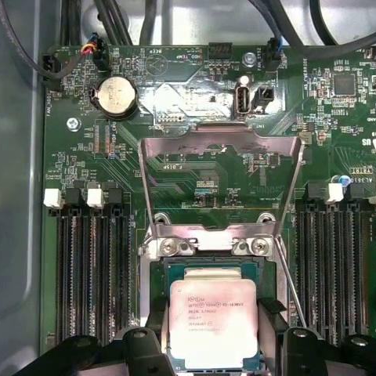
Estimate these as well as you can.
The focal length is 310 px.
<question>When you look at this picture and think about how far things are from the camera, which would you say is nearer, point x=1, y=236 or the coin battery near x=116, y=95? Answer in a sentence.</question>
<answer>Point x=1, y=236 is in front.</answer>
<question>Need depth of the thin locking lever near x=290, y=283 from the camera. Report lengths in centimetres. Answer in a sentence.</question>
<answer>Its depth is about 15.9 cm.</answer>
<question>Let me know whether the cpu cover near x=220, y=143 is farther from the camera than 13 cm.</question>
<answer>Yes</answer>
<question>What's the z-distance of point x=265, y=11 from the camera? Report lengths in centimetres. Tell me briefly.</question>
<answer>13.1 cm.</answer>
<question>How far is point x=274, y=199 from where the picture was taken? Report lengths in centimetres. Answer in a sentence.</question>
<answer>I'd say 16.4 cm.</answer>
